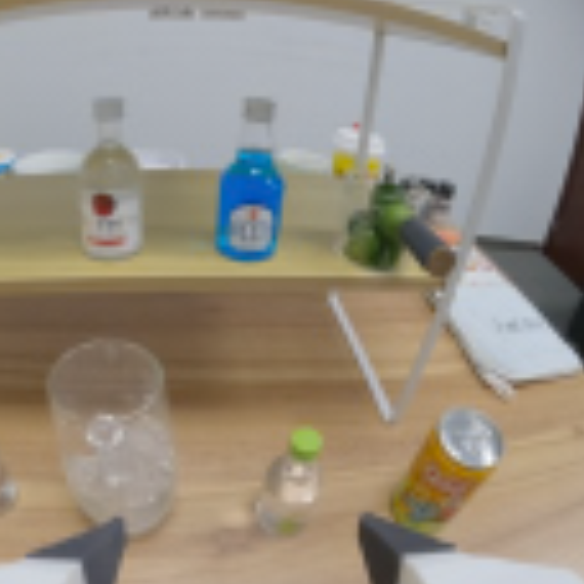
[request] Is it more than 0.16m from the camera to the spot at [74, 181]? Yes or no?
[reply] yes
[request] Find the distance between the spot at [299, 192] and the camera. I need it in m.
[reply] That's 0.405m.
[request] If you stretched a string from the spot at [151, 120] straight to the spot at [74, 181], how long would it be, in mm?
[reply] About 1699mm apart.
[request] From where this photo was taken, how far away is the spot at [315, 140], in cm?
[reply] Estimated at 210.9cm.
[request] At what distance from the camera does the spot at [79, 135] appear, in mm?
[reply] Close to 1805mm.
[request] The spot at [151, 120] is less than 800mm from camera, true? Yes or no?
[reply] no
